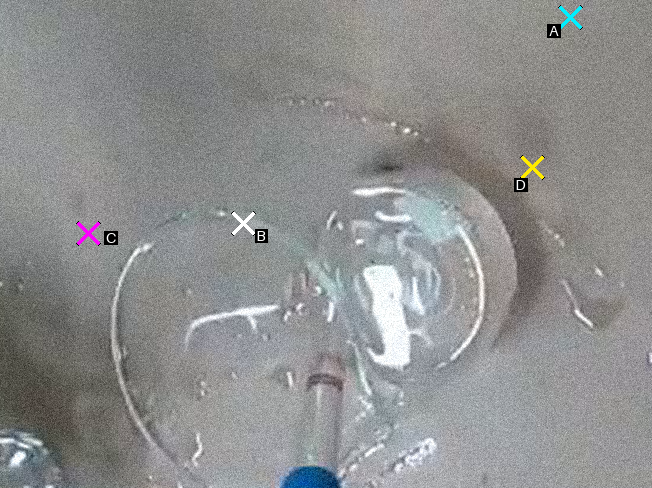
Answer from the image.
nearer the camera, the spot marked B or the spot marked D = The spot marked D.
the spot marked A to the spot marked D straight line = 2.1 in.
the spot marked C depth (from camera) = 18.1 in.
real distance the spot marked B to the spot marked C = 3.8 in.
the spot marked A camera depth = 12.3 in.
